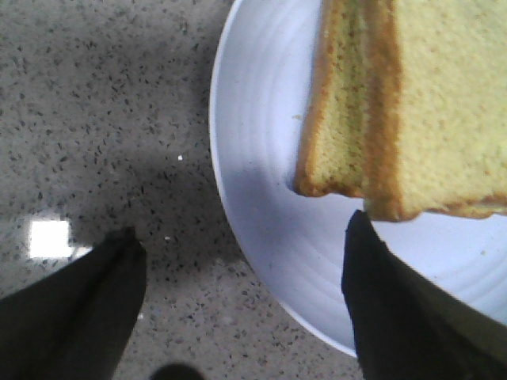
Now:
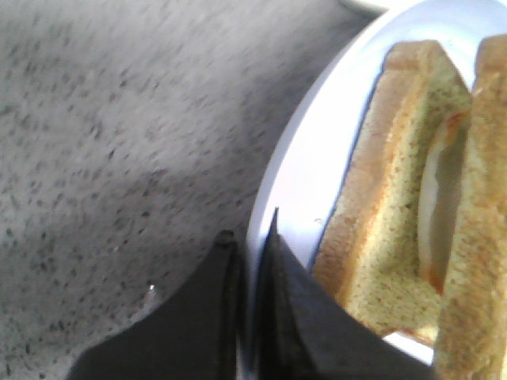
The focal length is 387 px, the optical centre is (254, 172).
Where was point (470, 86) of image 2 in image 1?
out of view
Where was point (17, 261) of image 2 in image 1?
[133, 124]
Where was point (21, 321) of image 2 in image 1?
[137, 169]
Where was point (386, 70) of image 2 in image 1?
out of view
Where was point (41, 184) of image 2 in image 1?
[148, 66]
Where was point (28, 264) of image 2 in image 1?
[141, 127]
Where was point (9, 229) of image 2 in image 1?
[126, 100]
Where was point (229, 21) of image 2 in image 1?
out of view
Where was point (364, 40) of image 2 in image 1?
out of view
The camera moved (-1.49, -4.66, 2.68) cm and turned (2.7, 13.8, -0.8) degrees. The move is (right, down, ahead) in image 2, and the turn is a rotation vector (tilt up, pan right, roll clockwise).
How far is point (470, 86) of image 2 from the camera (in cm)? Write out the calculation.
Same point in image 1: out of view, so can't triangulate
Depth by eye: about 18.8 cm
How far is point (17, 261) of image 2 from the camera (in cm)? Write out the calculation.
Same point in image 1: (133, 124)
Lens distortion: small
Corrected for the turn = (133, 124) rotated by (-2.7, -13.8, 0.8) degrees = (22, 136)
Disparity in y = 136 - 261 = -125 px
Pixels from centre = 136 - 172 = -36 px
Depth = (focal length * move down - pixels from centre * move ahead) / disparity = (387 * (-4.66) - (-36) * 2.68) / (-125) = (-1803.42 - (-96.48)) / (-125) = -1706.94 / (-125) = 13.7 cm
